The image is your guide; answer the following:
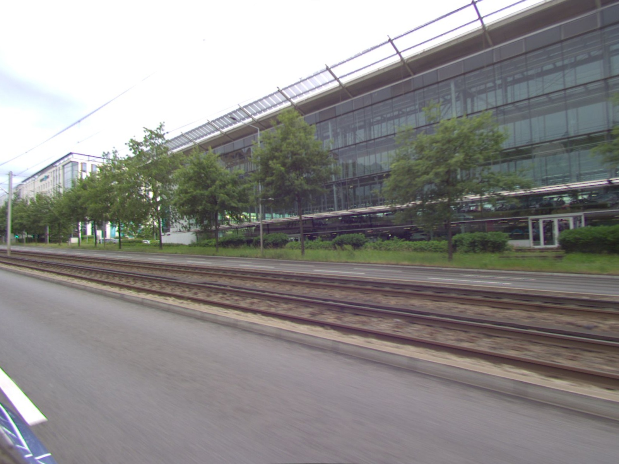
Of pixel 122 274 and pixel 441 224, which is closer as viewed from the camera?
pixel 122 274

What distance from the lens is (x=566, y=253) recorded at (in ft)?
79.6

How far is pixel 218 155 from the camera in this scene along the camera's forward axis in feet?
136

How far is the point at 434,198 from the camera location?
22.7 meters

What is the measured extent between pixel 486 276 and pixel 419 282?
16.7 ft

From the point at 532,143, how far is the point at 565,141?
87.8 inches

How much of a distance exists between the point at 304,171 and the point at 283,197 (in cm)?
424

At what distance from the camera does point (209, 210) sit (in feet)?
118

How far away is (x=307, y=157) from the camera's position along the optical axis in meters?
28.0

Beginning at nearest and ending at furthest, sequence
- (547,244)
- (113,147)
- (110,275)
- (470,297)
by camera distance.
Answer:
1. (470,297)
2. (110,275)
3. (547,244)
4. (113,147)

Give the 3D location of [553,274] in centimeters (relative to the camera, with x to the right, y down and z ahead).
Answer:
(1127, 190, 1760)

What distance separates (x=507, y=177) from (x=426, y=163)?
4429mm

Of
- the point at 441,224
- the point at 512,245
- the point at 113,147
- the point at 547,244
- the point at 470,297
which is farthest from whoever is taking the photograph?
the point at 113,147

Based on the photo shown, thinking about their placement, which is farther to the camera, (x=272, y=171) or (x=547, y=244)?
(x=547, y=244)

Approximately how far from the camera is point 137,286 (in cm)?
1334

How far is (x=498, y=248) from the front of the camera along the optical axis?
26.3 m

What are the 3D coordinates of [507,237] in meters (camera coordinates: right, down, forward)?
(13.71, 0.38, 26.46)

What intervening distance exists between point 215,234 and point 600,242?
3104 centimetres

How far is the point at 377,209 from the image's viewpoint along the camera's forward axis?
129ft

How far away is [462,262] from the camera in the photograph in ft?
70.2

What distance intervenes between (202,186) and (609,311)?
35039 mm

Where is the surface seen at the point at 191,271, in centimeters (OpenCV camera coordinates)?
(-564, 185, 1863)

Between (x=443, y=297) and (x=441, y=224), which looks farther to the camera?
(x=441, y=224)
